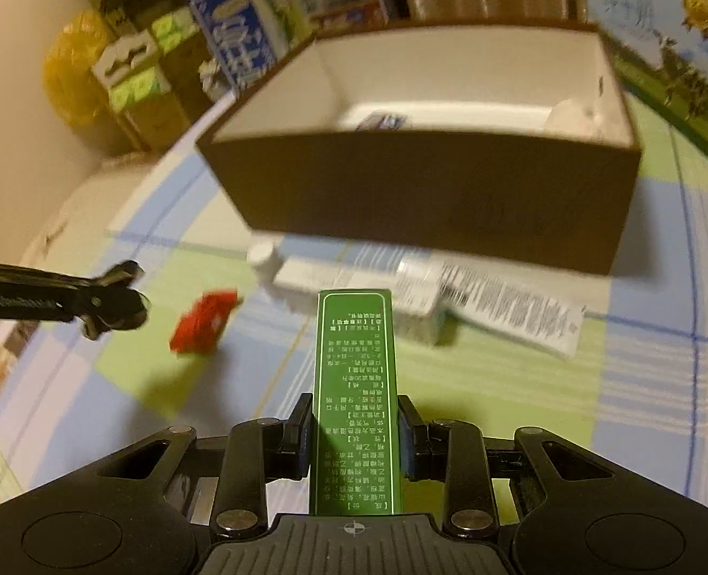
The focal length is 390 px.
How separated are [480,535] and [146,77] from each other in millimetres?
1378

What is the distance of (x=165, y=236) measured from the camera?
18.13 inches

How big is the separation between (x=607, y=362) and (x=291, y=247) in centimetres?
28.8

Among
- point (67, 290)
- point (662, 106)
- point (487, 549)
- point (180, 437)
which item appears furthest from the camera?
point (662, 106)

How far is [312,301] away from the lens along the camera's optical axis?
0.986 feet

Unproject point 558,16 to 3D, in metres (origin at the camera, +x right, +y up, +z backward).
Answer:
(0.681, 0.923, -0.985)

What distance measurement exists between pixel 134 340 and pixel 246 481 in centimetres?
36.3

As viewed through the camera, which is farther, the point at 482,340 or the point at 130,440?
the point at 130,440

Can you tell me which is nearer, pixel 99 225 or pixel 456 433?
pixel 456 433

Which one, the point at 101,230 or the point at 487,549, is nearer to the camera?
the point at 487,549

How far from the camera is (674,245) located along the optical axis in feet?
0.85

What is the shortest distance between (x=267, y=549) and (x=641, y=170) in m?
0.43

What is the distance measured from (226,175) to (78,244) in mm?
1172

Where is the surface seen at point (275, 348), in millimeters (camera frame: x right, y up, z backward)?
(-63, -48, -314)

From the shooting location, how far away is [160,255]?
1.445ft

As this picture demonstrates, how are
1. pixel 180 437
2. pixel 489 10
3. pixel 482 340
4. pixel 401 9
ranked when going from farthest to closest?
1. pixel 401 9
2. pixel 489 10
3. pixel 482 340
4. pixel 180 437

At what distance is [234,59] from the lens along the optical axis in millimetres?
552

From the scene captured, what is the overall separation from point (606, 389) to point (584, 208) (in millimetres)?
118

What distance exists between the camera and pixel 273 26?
51.4 cm

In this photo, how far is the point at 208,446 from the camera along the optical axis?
8.9 centimetres

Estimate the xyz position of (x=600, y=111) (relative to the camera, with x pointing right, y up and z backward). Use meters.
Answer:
(0.249, 0.183, -0.323)

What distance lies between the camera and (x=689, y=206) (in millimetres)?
274

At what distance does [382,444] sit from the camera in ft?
0.38
